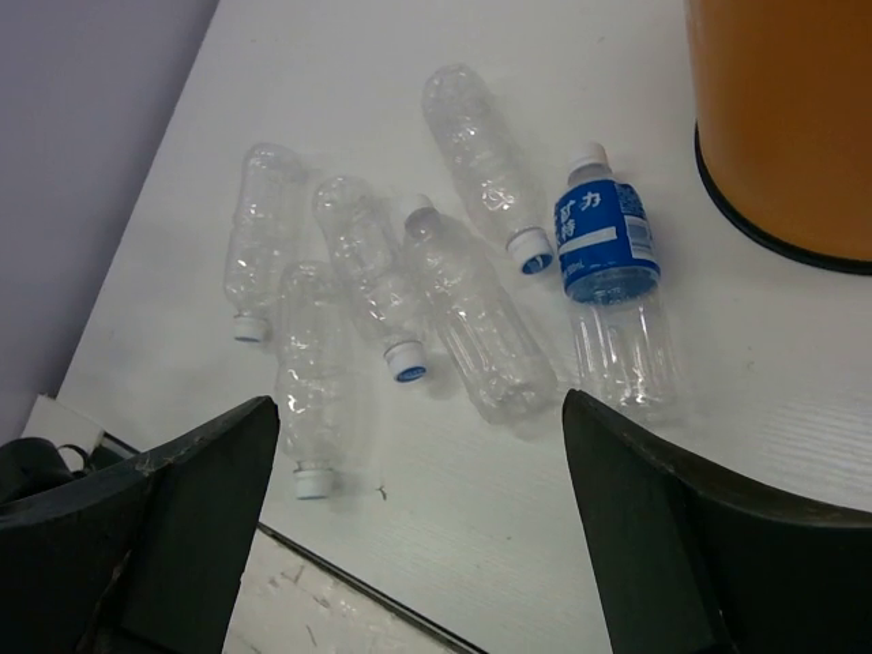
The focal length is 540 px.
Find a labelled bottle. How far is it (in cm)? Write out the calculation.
Location: (606, 259)
Edge pixels: (566, 292), (659, 276)
Apparent size = √((659 - 566)² + (292 - 276)²) = 94 px
Actual size ≈ 6.2 cm
Depth = focal length · actual size / apparent size = 540 · 6.2 / 94 = 35.6 cm
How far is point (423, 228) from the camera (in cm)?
46.4
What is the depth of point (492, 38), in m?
0.53
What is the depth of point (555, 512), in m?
0.38
